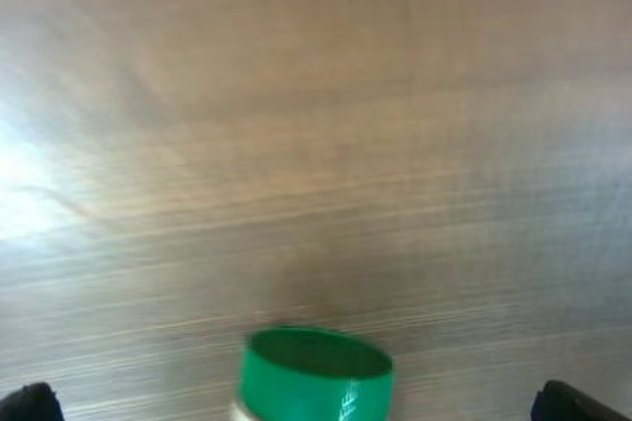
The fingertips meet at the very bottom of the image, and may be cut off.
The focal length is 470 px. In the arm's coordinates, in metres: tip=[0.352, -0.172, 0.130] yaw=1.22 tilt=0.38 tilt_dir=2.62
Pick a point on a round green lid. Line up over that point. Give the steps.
Round green lid: pixel (300, 388)
Going straight down, the gripper lands at: (278, 288)
Gap right in the image: about 0.007 m
Gap up in the image: about -0.026 m
Image right, in the arm's axes = (cos(yaw), sin(yaw)) = (cos(1.22), sin(1.22)) = (0.344, 0.939)
Image up, in the arm's axes = (-sin(yaw), cos(yaw)) = (-0.939, 0.344)
Move = gap right * image right + gap up * image up = 0.007 * (0.344, 0.939) + (-0.026) * (-0.939, 0.344) = (0.027, -0.002) m
Goal = tip + move = (0.352, -0.172) + (0.027, -0.002) = (0.379, -0.174) m
Distance to move = sqrt(0.027^2 + (-0.002)^2) = 0.027 m
Lined up before the move (within 0.02 m)? 0.027 >= 0.02, so no
